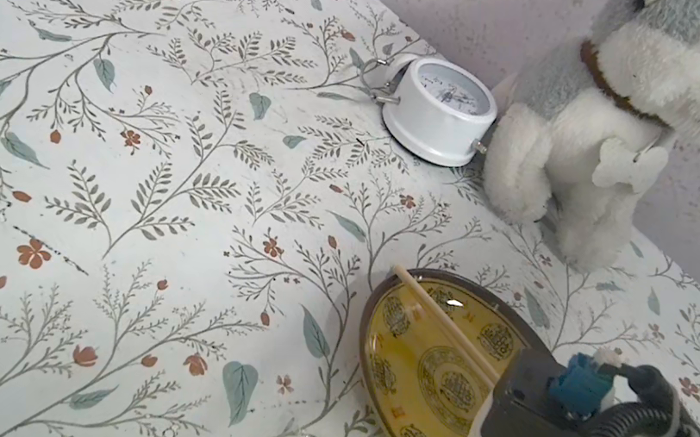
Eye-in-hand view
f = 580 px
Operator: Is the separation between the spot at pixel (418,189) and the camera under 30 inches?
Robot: Yes.
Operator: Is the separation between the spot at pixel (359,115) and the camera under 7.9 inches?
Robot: No.
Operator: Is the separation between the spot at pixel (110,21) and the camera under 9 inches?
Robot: No.
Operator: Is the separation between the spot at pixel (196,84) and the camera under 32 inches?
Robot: Yes.
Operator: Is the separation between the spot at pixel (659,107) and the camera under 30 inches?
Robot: Yes.
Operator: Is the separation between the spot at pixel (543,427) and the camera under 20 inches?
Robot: Yes.
